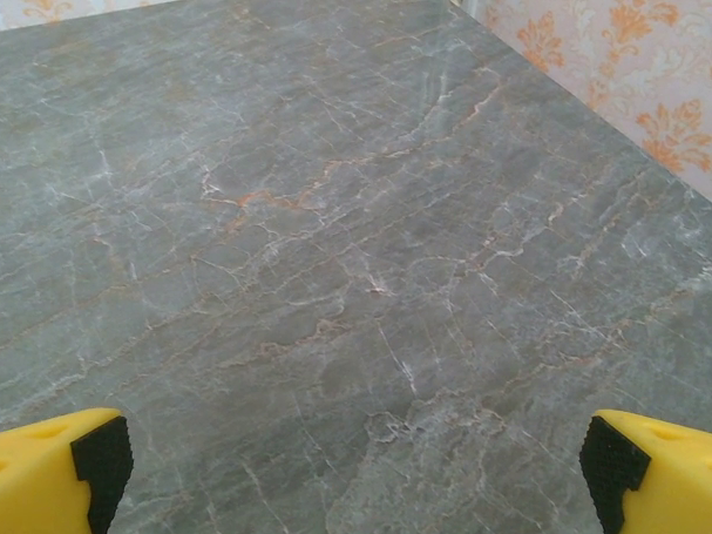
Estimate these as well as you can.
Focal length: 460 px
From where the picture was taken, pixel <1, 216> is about twenty-two centimetres away.
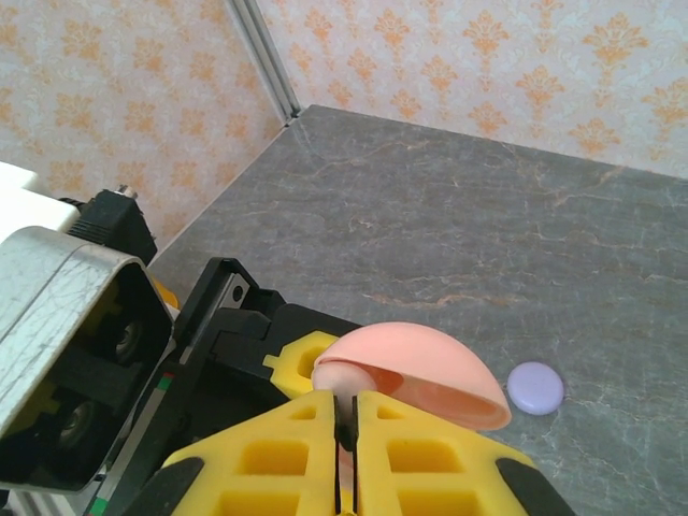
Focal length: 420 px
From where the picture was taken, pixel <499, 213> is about fifty-five centimetres away.
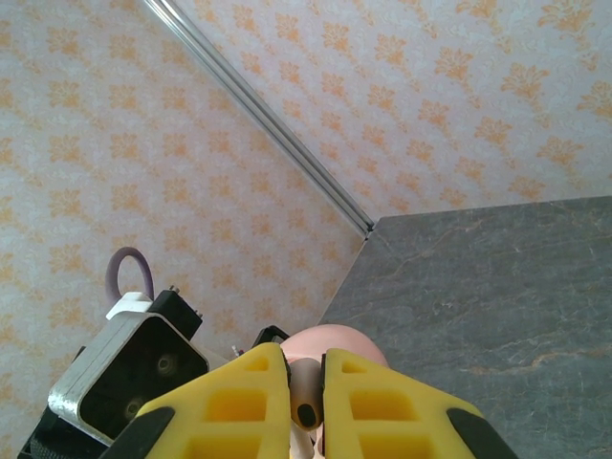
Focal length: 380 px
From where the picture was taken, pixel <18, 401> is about fifty-nine centimetres away.
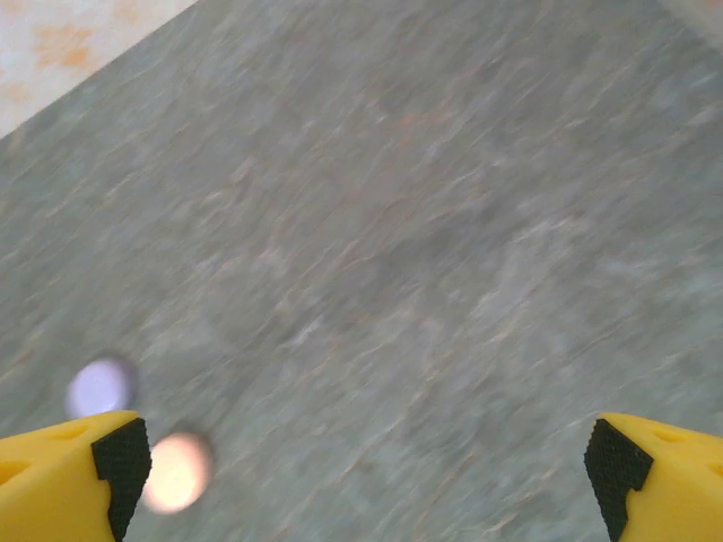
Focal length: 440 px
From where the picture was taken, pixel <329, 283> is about thirty-three centimetres away.
